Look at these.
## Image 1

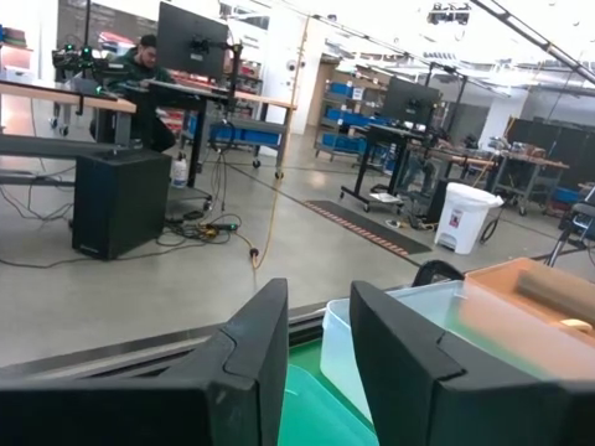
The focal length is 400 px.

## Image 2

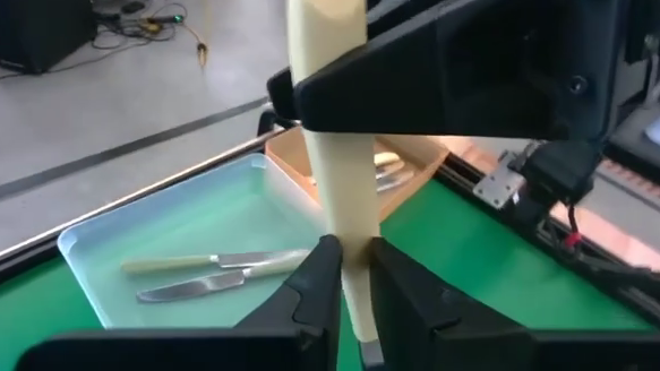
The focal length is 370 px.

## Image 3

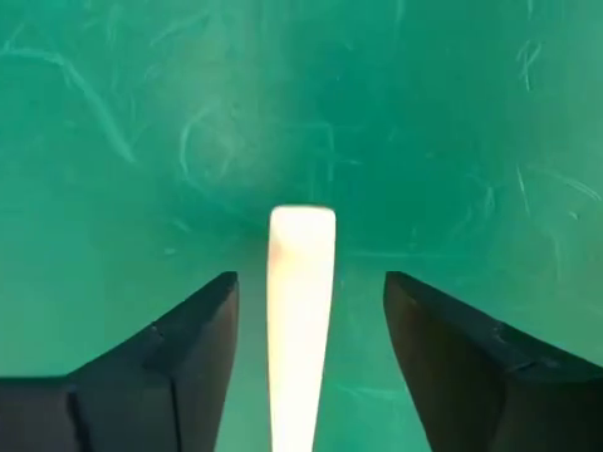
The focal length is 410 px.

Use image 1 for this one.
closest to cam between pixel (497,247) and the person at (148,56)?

The person at (148,56) sits closer.

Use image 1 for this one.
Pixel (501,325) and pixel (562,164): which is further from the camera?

Pixel (562,164), it's more distant.

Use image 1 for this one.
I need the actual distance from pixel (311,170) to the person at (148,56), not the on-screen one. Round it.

roughly 11 ft

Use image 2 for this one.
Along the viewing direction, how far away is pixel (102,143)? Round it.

Pixel (102,143) sits about 6 ft away.

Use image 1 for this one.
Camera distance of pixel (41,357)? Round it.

Roughly 5 ft.

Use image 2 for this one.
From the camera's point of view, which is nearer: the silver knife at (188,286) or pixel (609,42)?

It looks like pixel (609,42) is nearer.

